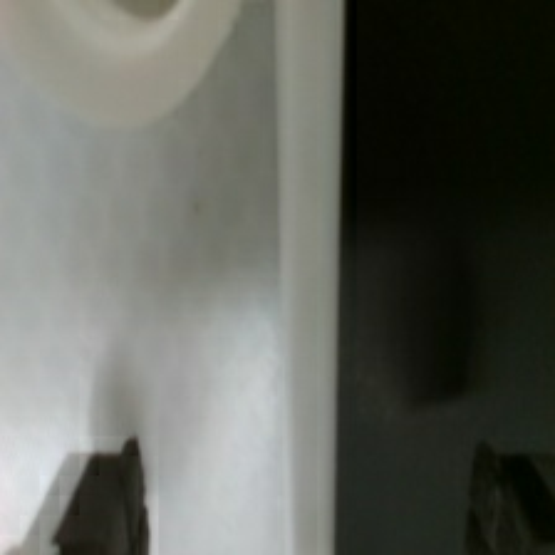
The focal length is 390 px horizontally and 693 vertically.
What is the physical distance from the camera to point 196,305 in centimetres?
8.4

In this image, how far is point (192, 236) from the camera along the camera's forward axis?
8.1cm

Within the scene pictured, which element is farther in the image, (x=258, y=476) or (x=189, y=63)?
(x=258, y=476)

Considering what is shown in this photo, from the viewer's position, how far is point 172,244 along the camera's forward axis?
8.1cm

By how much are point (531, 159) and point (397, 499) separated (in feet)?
0.165

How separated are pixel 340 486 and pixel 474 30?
56mm

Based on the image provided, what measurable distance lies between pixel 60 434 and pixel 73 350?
1.3cm

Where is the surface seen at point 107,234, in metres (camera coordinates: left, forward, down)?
(0.035, 0.079, -0.004)

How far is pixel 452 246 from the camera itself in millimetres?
75

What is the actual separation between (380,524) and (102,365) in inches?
2.54

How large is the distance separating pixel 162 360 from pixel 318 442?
0.036 m

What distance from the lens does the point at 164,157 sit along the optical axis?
3.02 inches

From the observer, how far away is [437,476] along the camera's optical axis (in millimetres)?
87

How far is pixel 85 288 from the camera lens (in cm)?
8.2

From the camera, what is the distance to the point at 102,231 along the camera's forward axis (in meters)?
0.079

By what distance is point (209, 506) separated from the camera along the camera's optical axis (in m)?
0.096

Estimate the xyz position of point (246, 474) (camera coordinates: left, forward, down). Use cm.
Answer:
(0.8, 9.5, 2.7)

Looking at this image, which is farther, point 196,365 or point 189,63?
point 196,365

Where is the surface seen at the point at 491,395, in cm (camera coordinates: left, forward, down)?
(-4.5, 8.4, 1.5)
